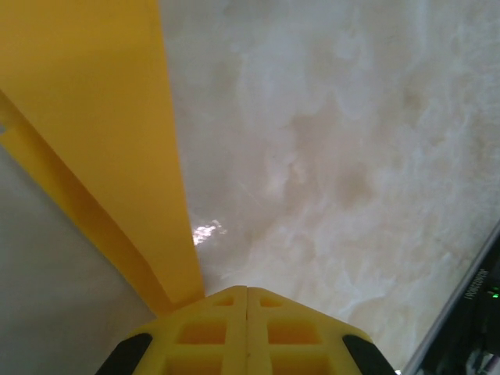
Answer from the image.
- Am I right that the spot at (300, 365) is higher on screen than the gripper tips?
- No.
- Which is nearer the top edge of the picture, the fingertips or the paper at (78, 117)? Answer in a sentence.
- The paper at (78, 117) is closer to the top edge than the fingertips.
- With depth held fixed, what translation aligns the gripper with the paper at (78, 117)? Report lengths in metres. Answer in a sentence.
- That's 0.039 meters to the left and 0.056 meters up.
